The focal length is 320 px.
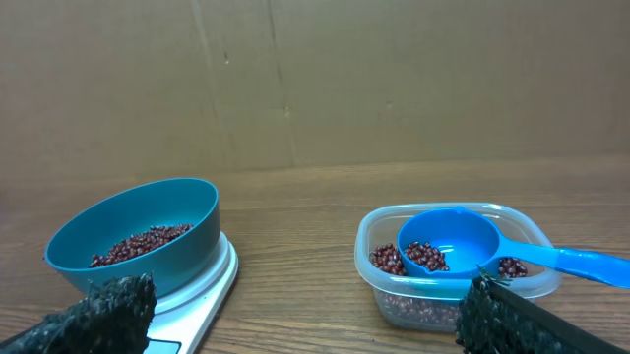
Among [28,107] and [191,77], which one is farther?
[28,107]

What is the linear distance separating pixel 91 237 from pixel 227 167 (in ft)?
1.143

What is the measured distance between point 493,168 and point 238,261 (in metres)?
0.445

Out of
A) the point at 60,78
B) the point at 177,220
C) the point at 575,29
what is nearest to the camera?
the point at 177,220

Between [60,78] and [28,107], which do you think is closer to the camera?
[60,78]

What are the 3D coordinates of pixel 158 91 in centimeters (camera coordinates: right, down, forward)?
(-31.3, -17.1, 64.8)

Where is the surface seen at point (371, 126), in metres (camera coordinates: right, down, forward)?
(0.111, -0.093, 0.602)

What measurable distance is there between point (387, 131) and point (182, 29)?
426 millimetres

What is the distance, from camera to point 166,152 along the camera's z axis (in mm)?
702

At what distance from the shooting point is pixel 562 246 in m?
0.356

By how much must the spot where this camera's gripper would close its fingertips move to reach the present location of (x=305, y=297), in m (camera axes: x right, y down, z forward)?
(-0.007, 0.095, 0.245)

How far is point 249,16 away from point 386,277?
1.662 feet

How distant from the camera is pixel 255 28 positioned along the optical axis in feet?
1.863

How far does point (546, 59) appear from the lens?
1.672 ft

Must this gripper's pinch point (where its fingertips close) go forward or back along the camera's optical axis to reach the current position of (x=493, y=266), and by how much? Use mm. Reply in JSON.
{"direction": "forward", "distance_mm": 159}

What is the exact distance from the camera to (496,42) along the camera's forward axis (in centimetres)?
51.3

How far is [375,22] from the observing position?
532mm

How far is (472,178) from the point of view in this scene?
0.522m

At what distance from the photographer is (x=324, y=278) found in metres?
0.360

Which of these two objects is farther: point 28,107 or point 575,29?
point 28,107

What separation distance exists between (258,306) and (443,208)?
0.217 m

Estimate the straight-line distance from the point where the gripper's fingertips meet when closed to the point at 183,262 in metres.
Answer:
0.242

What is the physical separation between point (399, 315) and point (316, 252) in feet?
0.490

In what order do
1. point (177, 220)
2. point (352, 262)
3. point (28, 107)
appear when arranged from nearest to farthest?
point (352, 262)
point (177, 220)
point (28, 107)

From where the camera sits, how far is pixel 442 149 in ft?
1.956

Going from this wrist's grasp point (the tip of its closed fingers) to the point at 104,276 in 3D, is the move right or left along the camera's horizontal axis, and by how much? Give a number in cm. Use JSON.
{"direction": "left", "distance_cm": 17.3}

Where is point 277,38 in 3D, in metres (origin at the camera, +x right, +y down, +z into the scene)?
(-0.063, -0.245, 0.569)
